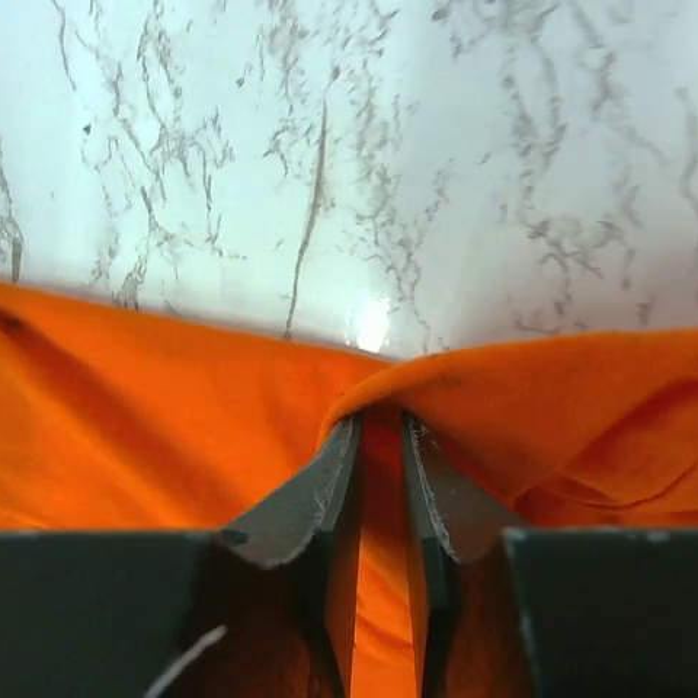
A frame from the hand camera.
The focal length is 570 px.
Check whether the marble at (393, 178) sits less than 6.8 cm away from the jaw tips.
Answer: No.
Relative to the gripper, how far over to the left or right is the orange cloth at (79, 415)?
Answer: Should be 12.3 cm to the left.
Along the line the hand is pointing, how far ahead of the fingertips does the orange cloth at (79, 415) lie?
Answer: Roughly 4.8 cm.
